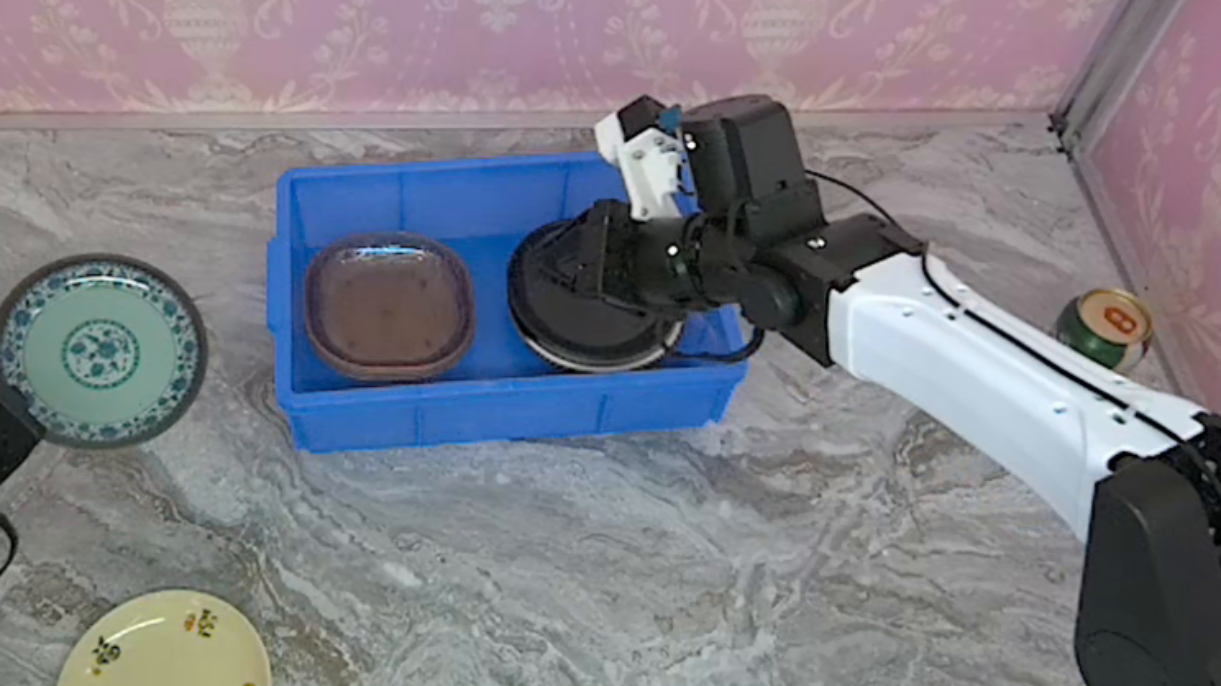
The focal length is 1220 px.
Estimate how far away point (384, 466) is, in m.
0.996
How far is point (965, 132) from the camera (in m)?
1.234
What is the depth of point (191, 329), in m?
0.898
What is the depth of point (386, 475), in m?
0.990
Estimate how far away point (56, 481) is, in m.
0.984
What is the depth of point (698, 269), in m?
0.775
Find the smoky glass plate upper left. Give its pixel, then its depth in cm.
(379, 307), 105.9 cm
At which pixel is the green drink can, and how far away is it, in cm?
(1116, 327), 93.8 cm
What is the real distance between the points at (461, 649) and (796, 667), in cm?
24.3
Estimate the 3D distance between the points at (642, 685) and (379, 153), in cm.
56.5
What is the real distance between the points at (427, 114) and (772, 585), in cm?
59.0
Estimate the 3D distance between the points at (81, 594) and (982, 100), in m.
0.999
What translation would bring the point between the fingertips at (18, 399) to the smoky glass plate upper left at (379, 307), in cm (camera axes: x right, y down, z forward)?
24.1, -5.1, 21.5
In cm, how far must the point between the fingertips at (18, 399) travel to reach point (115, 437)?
7.1
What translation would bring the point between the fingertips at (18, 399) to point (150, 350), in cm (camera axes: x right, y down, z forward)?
7.9, -2.9, 5.1
